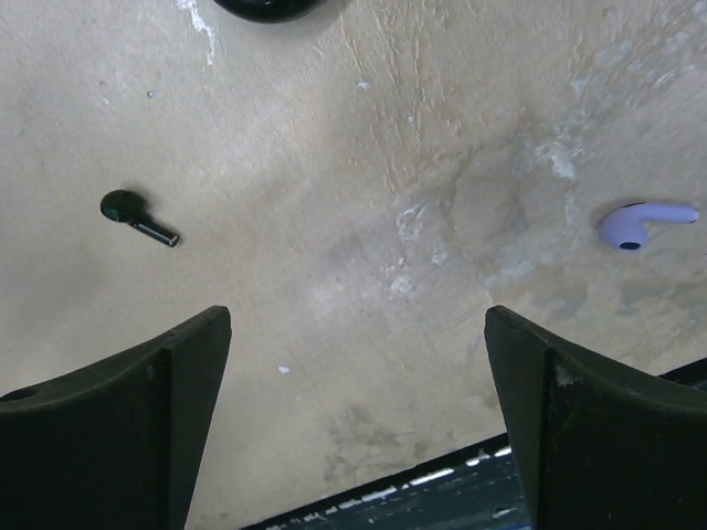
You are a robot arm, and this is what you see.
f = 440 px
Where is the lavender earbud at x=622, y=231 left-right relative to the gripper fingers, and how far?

That's 9.2 centimetres right.

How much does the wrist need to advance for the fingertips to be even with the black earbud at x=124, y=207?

4.9 centimetres along the approach axis.

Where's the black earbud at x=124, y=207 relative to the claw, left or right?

The answer is left.

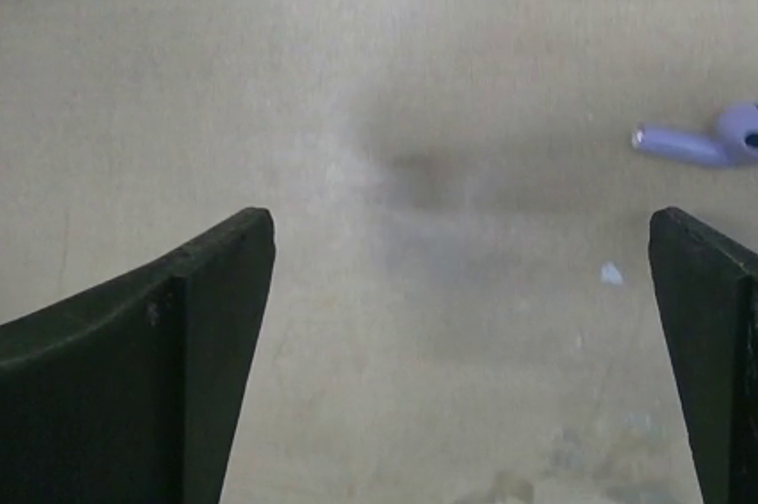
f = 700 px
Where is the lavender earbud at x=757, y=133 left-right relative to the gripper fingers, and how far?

That's 6.5 centimetres right.

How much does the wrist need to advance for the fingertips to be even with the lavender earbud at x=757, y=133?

1.7 centimetres along the approach axis.

